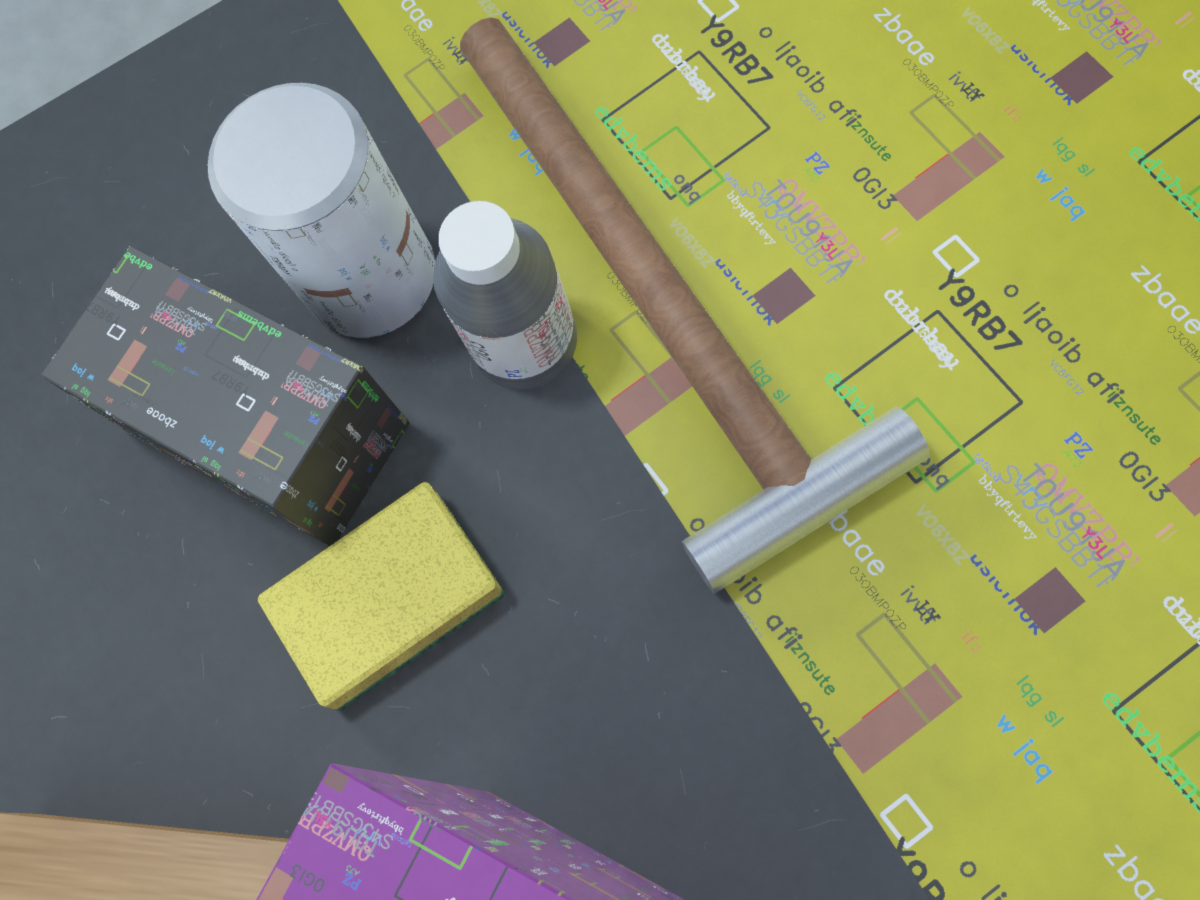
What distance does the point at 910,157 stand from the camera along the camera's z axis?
2.003ft

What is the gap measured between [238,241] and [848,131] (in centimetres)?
30.5

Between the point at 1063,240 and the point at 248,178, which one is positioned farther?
the point at 1063,240

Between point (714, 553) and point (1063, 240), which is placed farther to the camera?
point (1063, 240)

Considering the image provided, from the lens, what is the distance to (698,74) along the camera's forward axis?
2.090 ft

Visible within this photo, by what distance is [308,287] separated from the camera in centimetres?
55.8

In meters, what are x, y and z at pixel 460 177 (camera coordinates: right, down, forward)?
(-0.069, -0.135, 0.636)

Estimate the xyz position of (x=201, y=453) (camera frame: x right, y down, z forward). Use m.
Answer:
(-0.163, 0.001, 0.523)

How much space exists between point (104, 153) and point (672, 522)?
35.5 cm

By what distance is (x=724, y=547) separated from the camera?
539 mm

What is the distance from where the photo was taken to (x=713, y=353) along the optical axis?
0.565m

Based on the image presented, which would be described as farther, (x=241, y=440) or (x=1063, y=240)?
(x=1063, y=240)

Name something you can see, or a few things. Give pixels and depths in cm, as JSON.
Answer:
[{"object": "hammer", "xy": [696, 342], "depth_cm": 56.8}, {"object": "bottle", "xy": [504, 296], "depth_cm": 51.7}]

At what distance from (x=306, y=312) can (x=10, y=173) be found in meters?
0.186

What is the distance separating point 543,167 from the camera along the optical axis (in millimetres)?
614

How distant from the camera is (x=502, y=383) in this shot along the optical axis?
0.595 meters

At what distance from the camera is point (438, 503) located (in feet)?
1.844

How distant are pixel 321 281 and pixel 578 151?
0.459ft
